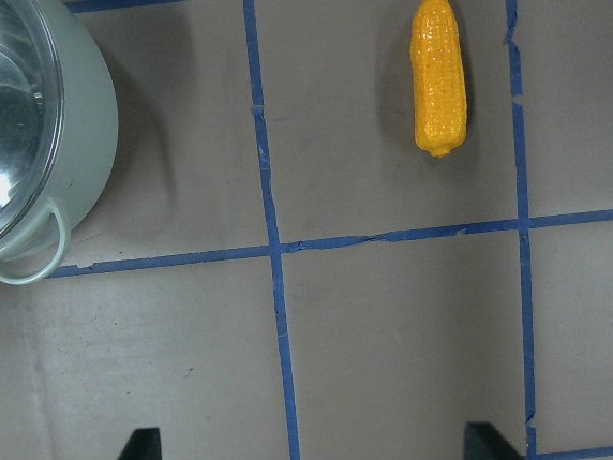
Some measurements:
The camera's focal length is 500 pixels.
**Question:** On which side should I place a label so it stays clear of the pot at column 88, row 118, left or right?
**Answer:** right

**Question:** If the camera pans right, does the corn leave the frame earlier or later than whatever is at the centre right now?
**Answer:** later

